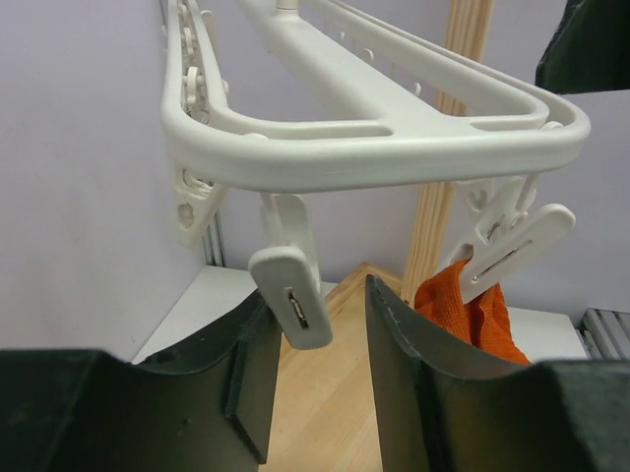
(1) Can you tell me whether the point at (x=453, y=29) or the point at (x=249, y=421) is closer to the camera?
Solution: The point at (x=249, y=421).
(2) Does the point at (x=559, y=196) appear deeper in the image than the point at (x=556, y=42)?
Solution: Yes.
(3) Given the point at (x=305, y=328) and the point at (x=167, y=192), return the one farther from the camera.
Solution: The point at (x=167, y=192).
(4) Quick one: depth of the point at (x=242, y=390)?
Solution: 7.8 centimetres.
(5) How distant is the point at (x=305, y=328) from the point at (x=559, y=196)?
Solution: 62.6 centimetres.
